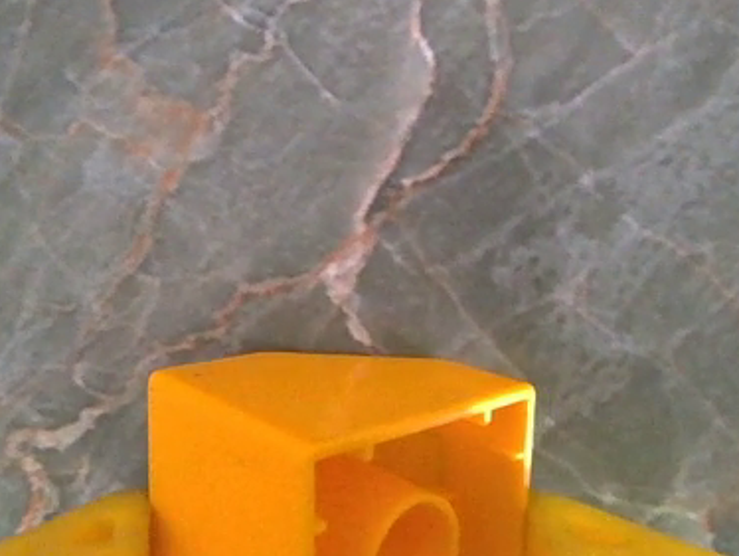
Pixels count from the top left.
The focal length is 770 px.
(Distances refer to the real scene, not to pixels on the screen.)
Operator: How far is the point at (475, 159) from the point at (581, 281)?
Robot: 1.9 cm
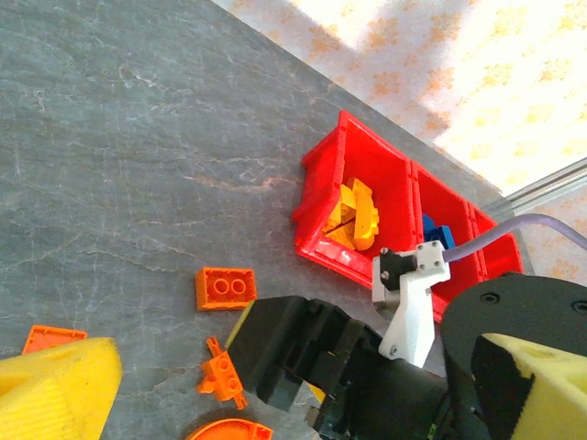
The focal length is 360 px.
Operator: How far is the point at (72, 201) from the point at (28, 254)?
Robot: 5.2 cm
